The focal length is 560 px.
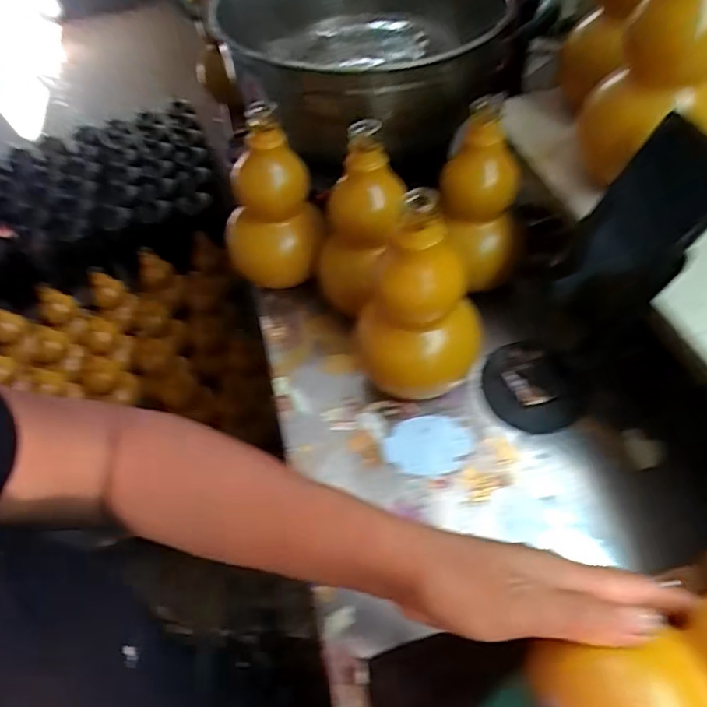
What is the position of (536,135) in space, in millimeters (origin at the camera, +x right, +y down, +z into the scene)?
(159, -190, 483)

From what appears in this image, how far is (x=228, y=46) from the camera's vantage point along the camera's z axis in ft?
1.716

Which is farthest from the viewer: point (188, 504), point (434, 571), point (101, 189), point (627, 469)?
point (101, 189)

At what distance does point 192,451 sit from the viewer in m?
0.343

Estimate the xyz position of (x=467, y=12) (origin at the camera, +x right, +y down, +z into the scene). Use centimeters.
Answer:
(12.3, -36.8, 60.0)

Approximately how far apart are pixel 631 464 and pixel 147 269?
1.015m

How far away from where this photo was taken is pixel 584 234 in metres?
0.414

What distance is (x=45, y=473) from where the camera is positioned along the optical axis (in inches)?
12.10

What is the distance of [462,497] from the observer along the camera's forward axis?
42.9cm

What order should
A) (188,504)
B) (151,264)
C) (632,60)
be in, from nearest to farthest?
1. (188,504)
2. (632,60)
3. (151,264)

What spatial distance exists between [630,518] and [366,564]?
232mm

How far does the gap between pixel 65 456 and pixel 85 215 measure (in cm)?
107.0

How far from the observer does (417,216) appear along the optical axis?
0.364m

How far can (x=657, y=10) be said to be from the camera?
0.360 meters

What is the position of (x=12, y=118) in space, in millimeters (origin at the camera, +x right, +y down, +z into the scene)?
(-1311, -904, 2144)

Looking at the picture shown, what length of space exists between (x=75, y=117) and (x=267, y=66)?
1.843 metres

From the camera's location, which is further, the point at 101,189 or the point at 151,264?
the point at 101,189

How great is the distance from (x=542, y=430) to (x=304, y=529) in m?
0.238

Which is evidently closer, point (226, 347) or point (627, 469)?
point (627, 469)

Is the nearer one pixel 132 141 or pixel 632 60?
pixel 632 60

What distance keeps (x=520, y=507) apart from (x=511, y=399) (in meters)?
0.094

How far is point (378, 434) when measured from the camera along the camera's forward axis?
46.6 centimetres

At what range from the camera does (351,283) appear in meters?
0.518
